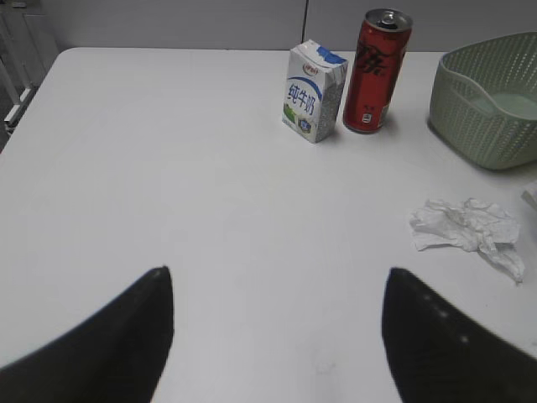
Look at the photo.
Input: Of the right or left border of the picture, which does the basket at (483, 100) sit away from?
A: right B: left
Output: B
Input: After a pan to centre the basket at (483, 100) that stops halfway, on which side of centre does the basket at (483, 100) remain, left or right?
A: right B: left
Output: A
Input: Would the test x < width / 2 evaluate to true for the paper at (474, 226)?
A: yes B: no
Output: B
